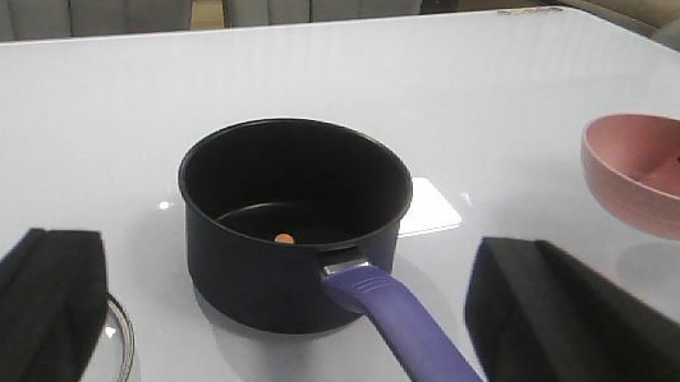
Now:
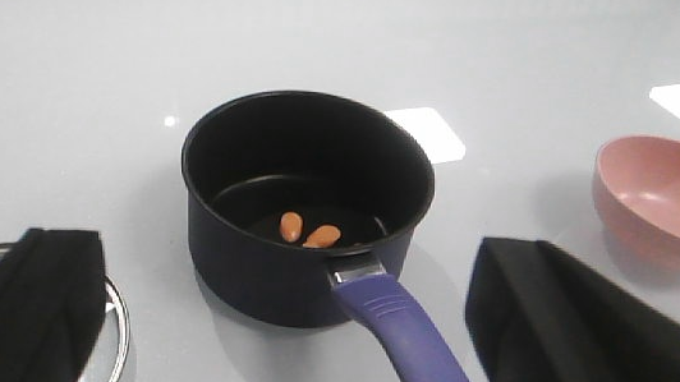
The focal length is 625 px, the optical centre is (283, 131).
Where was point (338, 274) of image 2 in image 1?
[327, 267]
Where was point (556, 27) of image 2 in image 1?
[527, 67]
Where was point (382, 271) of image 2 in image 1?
[369, 263]
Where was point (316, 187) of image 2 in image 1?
[306, 210]
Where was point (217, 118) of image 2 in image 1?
[211, 144]
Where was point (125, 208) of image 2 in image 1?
[126, 238]
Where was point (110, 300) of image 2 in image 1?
[114, 316]
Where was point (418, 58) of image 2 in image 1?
[398, 98]
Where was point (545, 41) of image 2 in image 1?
[516, 79]
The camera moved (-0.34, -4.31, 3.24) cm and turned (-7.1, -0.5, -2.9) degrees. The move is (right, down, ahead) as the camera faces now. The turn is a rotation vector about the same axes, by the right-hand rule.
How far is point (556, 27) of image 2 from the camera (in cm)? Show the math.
Match in image 1: (527, 67)
Lens distortion: small
With the camera's turn undone = (527, 67) rotated by (7.1, 0.5, 2.9) degrees = (543, 0)
Parallax in y = 0 - 27 = -27 px
Pixels from centre = 0 - 131 = -131 px
Depth = (focal length * move down - pixels from centre * move ahead) / parallax = (625 * (-4.31) - (-131) * 3.24) / (-27) = (-2693.75 - (-424.44)) / (-27) = -2269.31 / (-27) = 84.0 cm
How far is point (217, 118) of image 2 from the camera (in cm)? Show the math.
Match in image 1: (211, 144)
Lens distortion: small
With the camera's turn undone = (211, 144) rotated by (7.1, 0.5, 2.9) degrees = (218, 63)
Parallax in y = 63 - 118 = -55 px
Pixels from centre = 63 - 131 = -68 px
Depth = (focal length * move down - pixels from centre * move ahead) / parallax = (625 * (-4.31) - (-68) * 3.24) / (-55) = (-2693.75 - (-220.32)) / (-55) = -2473.43 / (-55) = 45.0 cm
